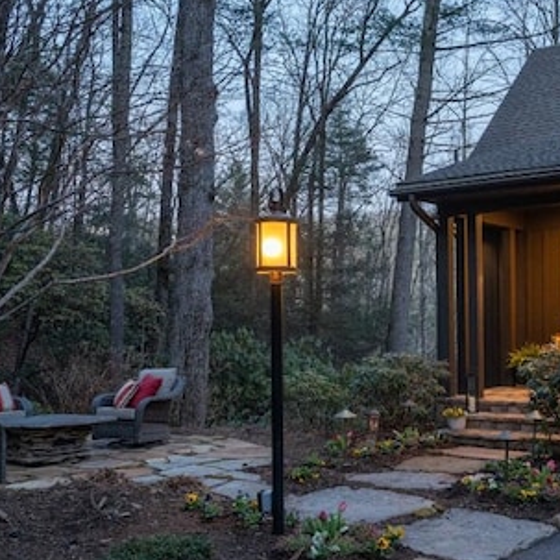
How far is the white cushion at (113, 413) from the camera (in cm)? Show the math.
Endpoints: (95, 412), (135, 415)
Physical size ≈ 39.8 cm
Apparent size = √((135 − 95)² + (415 − 412)²) = 40 px
Focal length ≈ 860 px
Distance = focal length × physical size / apparent size = 860 × 39.8 / 40 = 855.7 cm
